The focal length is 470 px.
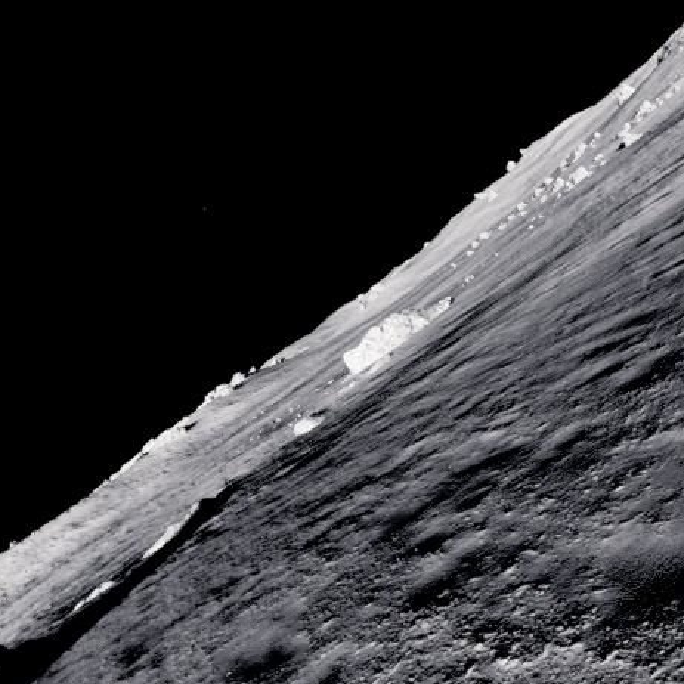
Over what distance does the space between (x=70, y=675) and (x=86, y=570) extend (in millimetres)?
32509

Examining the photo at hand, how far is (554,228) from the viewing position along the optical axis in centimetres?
3423

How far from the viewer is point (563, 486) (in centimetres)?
509

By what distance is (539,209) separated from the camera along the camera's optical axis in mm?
61363

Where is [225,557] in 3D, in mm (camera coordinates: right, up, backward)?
(-2840, -5283, -11219)

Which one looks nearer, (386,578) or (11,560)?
(386,578)

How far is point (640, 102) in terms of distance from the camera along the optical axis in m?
74.1

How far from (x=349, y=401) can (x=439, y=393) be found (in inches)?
489

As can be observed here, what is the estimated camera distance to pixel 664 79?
73.4 metres

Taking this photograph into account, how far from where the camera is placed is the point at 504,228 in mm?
73570

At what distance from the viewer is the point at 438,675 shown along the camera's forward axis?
11.6 ft

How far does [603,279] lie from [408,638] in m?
12.4

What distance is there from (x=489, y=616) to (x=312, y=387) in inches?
1850

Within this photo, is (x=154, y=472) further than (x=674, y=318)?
Yes

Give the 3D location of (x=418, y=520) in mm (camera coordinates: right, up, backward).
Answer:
(1088, -2548, -6538)

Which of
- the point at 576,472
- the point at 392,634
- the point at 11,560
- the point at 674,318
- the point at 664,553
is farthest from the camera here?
the point at 11,560

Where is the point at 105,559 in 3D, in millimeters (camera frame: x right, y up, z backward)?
(-18167, -16799, -35469)

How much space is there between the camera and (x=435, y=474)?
7.89 metres

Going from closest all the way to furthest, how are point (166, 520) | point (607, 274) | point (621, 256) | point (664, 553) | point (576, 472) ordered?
point (664, 553), point (576, 472), point (607, 274), point (621, 256), point (166, 520)

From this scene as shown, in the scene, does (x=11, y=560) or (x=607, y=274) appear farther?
(x=11, y=560)

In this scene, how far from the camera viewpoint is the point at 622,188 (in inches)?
1104

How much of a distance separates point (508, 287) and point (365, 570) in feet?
71.4

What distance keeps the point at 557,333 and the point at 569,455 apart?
6517mm
